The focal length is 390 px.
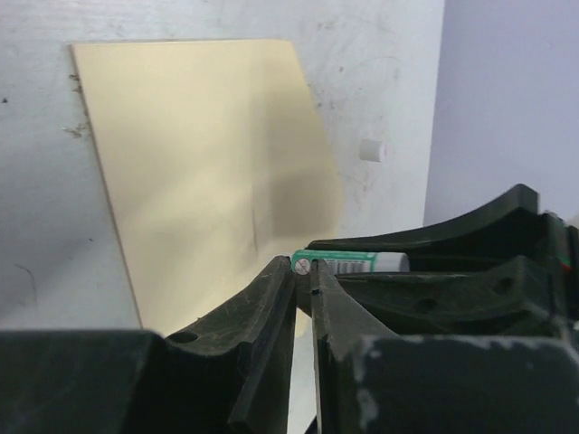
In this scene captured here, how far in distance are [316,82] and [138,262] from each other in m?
0.176

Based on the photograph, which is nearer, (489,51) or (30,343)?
(30,343)

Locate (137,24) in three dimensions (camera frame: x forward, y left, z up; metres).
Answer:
(0.158, 0.060, 0.076)

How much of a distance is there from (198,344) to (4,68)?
0.113 meters

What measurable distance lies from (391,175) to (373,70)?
145mm

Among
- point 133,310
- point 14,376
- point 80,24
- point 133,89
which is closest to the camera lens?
point 14,376

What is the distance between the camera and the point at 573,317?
13.3 centimetres

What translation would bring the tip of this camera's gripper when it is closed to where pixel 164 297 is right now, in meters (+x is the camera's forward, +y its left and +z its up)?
(0.049, 0.067, -0.022)

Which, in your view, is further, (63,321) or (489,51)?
(489,51)

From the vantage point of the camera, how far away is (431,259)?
0.616ft

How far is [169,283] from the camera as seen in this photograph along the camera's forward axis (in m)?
0.200

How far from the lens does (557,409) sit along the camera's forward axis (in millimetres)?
28

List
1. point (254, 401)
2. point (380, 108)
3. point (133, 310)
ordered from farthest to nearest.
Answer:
point (380, 108)
point (133, 310)
point (254, 401)

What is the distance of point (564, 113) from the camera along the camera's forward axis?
539mm

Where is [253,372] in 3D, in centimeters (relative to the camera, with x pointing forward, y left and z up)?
(6.9, 0.6, -2.8)

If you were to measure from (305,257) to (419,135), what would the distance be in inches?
15.45

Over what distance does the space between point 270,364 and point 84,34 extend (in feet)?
0.430

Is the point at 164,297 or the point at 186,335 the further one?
the point at 164,297

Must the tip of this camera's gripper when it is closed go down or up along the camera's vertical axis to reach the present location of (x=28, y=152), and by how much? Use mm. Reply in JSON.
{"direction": "up", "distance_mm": 40}

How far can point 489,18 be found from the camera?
0.540 m

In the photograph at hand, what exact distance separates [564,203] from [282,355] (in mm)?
644

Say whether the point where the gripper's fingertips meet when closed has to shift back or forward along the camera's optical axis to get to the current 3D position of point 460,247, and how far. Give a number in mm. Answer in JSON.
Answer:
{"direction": "forward", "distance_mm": 30}

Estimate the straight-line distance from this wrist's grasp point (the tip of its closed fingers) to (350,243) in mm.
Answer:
66

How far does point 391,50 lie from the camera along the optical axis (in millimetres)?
389

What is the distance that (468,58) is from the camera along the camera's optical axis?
573 millimetres

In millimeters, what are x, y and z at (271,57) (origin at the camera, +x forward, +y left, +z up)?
(233, 10, 94)

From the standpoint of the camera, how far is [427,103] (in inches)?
21.30
